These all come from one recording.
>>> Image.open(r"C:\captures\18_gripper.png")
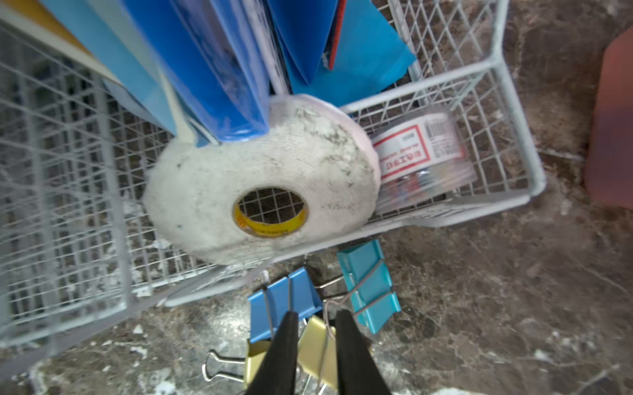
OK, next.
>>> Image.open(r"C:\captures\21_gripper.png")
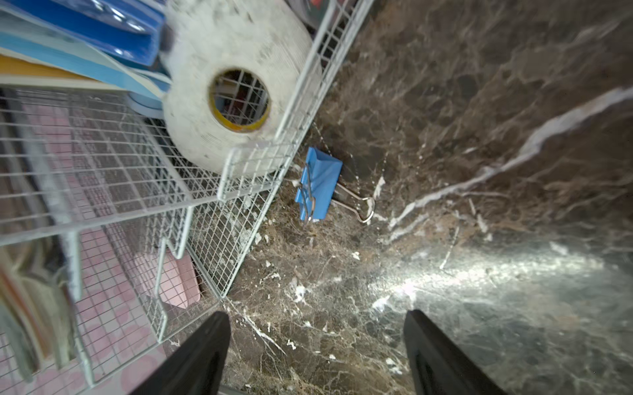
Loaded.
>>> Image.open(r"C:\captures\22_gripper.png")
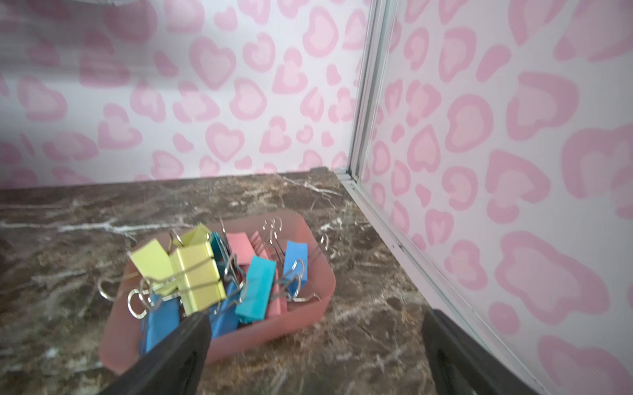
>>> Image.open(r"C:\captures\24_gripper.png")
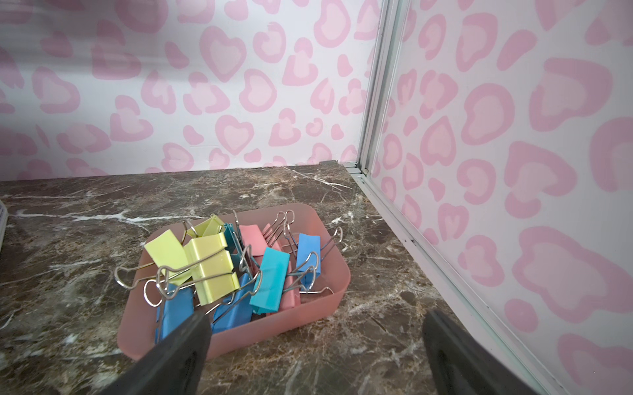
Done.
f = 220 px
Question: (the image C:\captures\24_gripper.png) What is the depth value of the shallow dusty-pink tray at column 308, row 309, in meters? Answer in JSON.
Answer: {"result_m": 0.187}

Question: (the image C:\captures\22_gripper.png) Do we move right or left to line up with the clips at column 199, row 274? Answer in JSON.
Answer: {"result": "left"}

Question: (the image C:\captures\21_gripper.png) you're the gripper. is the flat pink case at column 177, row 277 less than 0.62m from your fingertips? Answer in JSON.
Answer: {"result": true}

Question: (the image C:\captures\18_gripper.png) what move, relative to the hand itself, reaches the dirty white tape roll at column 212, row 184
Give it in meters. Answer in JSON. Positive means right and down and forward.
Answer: {"right_m": -0.050, "down_m": -0.046, "forward_m": 0.034}

